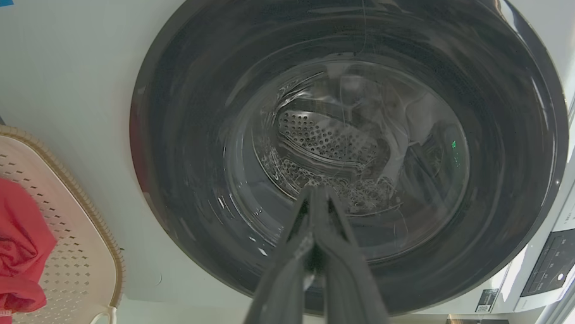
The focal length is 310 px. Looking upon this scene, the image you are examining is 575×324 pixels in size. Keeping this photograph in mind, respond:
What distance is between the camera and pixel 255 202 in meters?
0.42

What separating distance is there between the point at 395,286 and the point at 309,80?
31.1 centimetres

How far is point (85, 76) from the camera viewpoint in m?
0.36

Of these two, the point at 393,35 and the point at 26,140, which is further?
the point at 26,140

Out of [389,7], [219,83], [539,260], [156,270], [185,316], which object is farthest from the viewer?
[185,316]

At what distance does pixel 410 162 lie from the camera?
361 mm

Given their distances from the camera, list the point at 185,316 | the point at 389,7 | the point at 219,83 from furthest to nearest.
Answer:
the point at 185,316
the point at 219,83
the point at 389,7

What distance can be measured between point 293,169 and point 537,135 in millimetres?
268

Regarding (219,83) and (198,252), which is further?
(198,252)

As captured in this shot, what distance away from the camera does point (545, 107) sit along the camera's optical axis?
0.25 m

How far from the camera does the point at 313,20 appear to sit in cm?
26.8

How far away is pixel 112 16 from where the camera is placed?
31.8cm

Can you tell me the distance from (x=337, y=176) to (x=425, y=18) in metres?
0.21

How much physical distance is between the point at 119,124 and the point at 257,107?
17.1cm

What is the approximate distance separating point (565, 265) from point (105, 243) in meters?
0.66

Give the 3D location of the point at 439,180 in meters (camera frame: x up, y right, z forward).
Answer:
(-0.021, 0.179, 0.347)

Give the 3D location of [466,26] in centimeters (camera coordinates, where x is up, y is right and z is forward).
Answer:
(10.8, 14.2, 23.9)

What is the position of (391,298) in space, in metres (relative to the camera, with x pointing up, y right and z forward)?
(-0.200, 0.153, 0.426)

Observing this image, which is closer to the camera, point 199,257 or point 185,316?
point 199,257

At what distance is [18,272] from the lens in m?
0.34

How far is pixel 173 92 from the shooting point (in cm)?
31.7

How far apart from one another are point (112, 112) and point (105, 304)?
0.27 m

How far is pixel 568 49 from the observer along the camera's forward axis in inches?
10.05
